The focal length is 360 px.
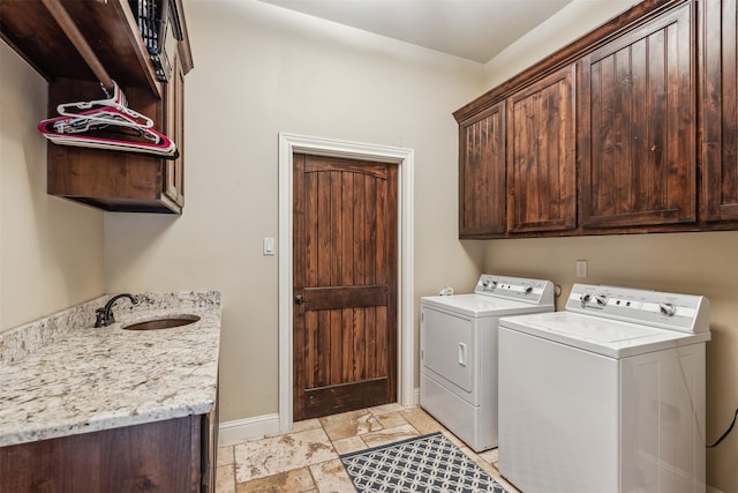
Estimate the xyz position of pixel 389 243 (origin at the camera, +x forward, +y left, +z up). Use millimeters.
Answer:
(2900, -163, 28)

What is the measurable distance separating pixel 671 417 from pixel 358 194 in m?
2.18

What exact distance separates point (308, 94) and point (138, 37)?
4.69 ft

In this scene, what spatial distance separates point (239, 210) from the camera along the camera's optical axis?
235 centimetres

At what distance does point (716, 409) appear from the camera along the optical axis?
1726mm

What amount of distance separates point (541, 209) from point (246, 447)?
7.86ft

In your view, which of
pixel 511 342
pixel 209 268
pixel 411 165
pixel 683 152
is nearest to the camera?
pixel 683 152

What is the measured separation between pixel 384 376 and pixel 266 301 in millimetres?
1163

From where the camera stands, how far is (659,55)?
5.32 ft

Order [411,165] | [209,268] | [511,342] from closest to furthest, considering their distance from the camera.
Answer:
[511,342], [209,268], [411,165]

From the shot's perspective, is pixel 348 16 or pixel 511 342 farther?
pixel 348 16

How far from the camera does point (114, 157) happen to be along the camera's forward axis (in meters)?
1.41

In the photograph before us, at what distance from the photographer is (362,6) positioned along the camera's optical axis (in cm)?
242

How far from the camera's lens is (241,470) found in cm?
203

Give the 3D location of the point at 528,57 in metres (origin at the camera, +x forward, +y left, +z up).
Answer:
(2.79, -1.24, 1.47)

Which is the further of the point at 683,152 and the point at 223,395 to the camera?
the point at 223,395

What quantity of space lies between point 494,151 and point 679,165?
1.22m

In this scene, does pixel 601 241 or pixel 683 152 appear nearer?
pixel 683 152

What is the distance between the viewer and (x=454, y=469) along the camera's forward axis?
2031mm

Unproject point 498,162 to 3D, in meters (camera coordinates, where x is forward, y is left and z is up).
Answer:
(2.60, -0.94, 0.61)

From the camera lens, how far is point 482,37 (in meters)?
2.79

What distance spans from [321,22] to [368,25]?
345 mm

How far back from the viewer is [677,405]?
5.10 ft
